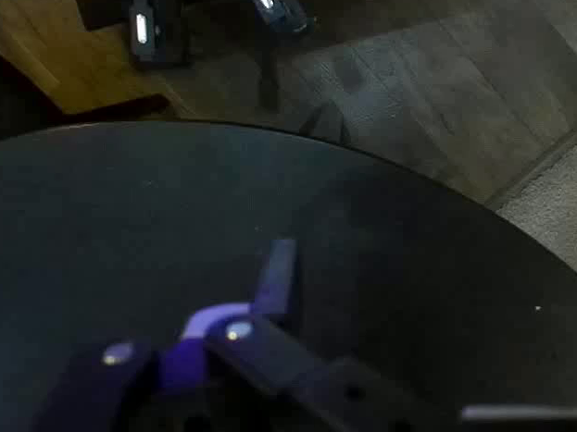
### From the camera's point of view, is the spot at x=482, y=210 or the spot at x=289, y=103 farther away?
spot at x=289, y=103

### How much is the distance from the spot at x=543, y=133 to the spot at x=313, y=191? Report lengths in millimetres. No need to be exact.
898

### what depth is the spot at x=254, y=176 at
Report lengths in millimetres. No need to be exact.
567

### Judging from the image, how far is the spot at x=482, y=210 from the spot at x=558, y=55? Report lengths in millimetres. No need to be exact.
856

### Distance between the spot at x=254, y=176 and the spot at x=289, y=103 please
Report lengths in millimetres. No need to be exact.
808

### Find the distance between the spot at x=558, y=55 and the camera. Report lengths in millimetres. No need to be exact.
1263

